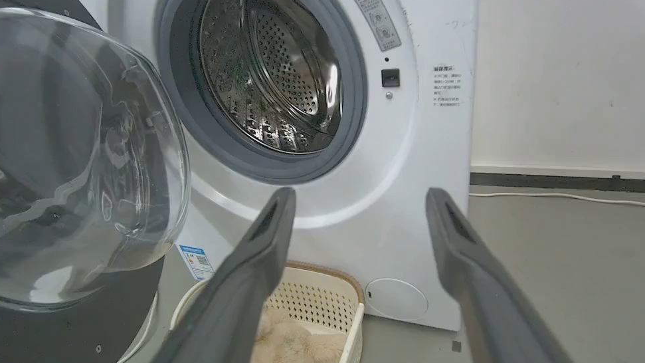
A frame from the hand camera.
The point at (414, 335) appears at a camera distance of 24.3 in.
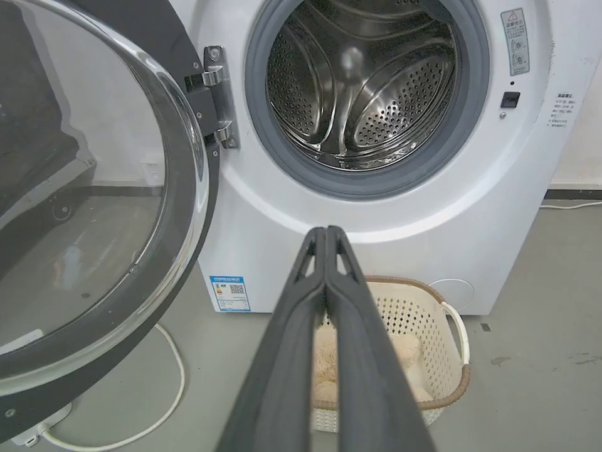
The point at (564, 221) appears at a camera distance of 36.5 in.
